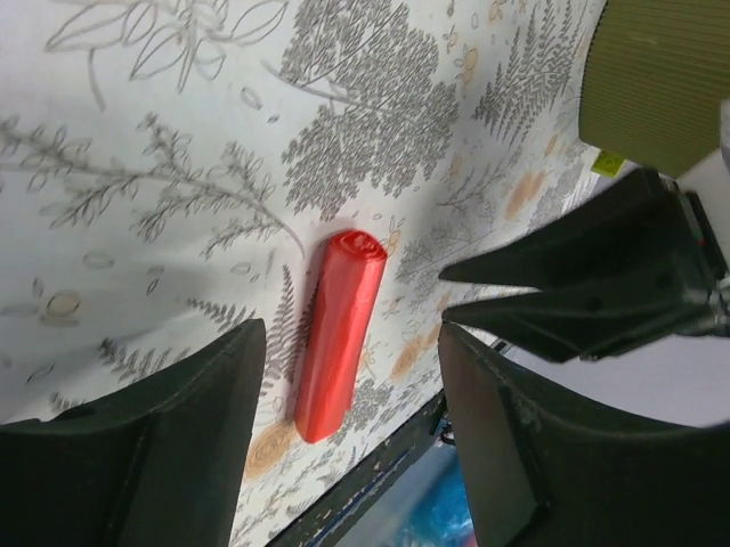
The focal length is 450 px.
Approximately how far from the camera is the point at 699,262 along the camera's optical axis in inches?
7.71

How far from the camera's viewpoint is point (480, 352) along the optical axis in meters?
0.112

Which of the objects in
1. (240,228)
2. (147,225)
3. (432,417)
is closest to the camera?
(147,225)

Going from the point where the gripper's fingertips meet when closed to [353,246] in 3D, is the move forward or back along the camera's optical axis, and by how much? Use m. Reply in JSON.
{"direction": "forward", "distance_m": 0.042}

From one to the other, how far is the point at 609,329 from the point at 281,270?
17.6cm

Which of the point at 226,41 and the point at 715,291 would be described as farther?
the point at 715,291

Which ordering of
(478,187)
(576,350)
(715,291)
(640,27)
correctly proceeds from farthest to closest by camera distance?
(640,27)
(478,187)
(576,350)
(715,291)

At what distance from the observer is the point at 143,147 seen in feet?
0.372

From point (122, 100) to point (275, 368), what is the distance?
139mm

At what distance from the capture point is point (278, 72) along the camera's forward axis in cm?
13.5

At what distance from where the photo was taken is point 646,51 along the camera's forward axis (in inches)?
13.00

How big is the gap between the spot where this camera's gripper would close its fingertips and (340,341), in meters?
0.060

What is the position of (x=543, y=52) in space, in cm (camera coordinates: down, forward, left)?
(-14.5, 28.5, -12.1)

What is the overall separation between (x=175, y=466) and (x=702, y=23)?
417 millimetres

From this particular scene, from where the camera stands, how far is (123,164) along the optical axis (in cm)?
11.1

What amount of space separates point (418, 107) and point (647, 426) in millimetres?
170

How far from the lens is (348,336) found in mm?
207

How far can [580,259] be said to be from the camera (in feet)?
0.838

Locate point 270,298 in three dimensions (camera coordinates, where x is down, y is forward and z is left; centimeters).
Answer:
(0.8, 18.5, 3.5)

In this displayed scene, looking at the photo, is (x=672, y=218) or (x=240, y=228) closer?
(x=240, y=228)

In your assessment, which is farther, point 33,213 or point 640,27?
point 640,27

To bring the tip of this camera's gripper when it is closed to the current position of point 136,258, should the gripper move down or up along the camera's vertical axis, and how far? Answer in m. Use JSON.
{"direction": "up", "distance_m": 0.024}

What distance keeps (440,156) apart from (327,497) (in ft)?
1.001

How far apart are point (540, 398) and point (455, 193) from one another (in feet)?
0.697

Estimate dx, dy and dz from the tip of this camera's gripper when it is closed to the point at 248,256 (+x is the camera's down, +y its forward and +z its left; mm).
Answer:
(-25, 13, 38)

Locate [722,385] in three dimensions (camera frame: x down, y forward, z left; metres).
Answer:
(0.172, 0.703, -0.583)

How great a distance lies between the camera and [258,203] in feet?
0.505
